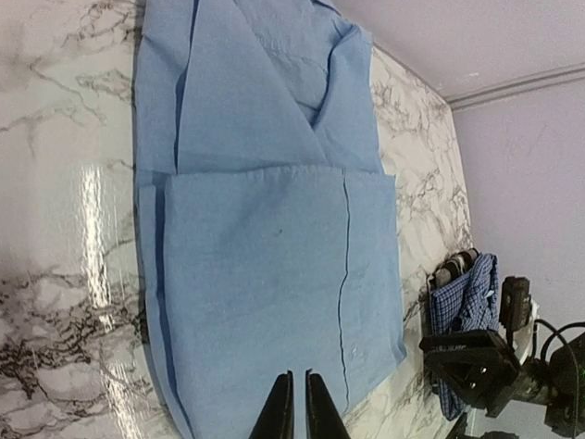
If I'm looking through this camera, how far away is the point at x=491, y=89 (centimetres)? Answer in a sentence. From the look of it, the point at x=491, y=89 is 58.6 cm from the camera.
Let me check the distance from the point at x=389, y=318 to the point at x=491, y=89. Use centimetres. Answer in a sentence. Between the point at x=389, y=318 and the point at x=491, y=89, the distance is 61.8 cm.
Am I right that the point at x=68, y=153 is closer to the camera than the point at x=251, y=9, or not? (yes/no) Yes
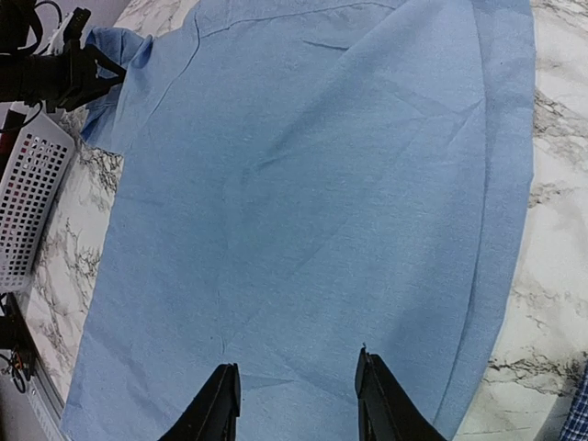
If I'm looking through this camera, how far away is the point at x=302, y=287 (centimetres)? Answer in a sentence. From the look of it, the point at x=302, y=287 is 19.5 cm from the camera.
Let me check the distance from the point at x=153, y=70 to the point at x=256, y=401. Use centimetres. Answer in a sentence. Between the point at x=153, y=70 and the point at x=256, y=401, the distance is 37.9 cm.
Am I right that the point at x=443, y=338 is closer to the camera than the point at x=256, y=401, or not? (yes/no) Yes
